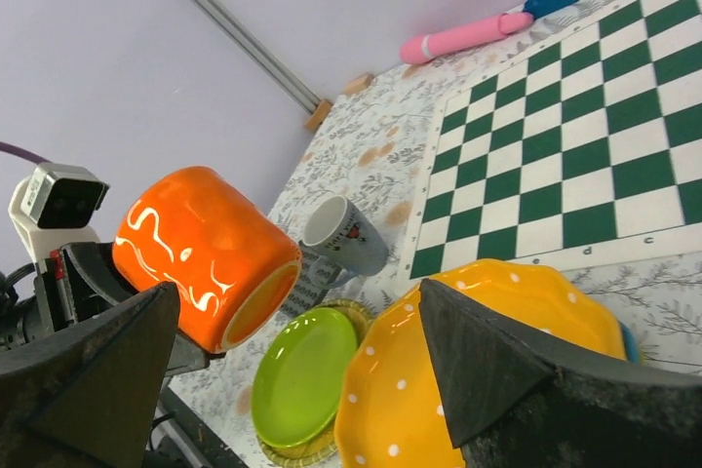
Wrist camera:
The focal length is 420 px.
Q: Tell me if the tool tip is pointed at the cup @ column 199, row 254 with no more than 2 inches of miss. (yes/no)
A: no
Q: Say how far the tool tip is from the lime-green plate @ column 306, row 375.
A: 32.8 centimetres
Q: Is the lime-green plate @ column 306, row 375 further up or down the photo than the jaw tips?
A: down
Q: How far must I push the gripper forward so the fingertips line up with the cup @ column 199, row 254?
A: 5.8 centimetres
